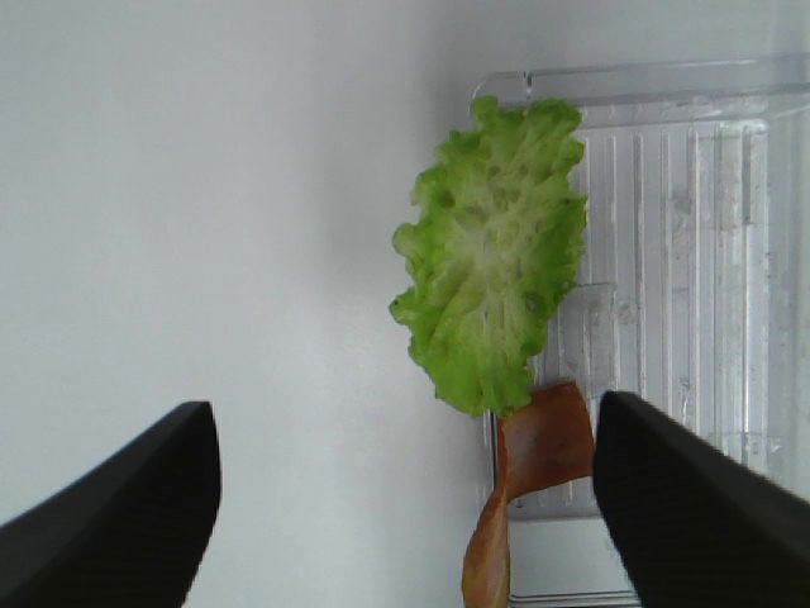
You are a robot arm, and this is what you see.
(1) Is the bacon strip located on the left relative to the gripper in this image? Return a boolean.
Solution: false
(2) How big is the gap between the gripper tips and the lettuce, in cm? Number only.
Solution: 11.1
(3) What's the camera depth reading for the bacon strip, in cm? Number only.
Solution: 27.3
